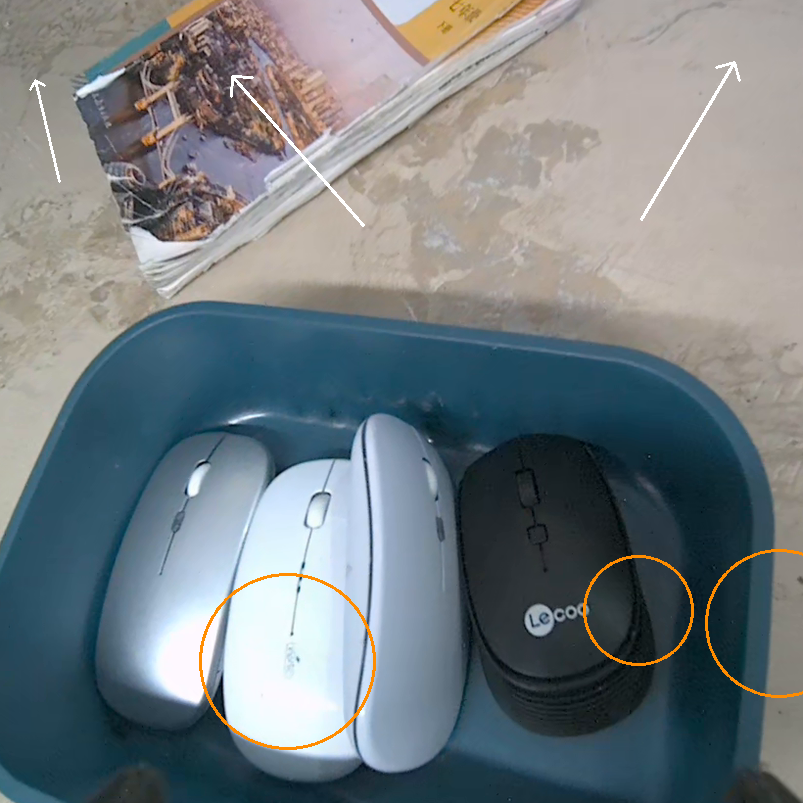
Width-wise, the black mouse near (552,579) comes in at 5.7 cm.
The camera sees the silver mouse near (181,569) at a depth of 25.9 cm.
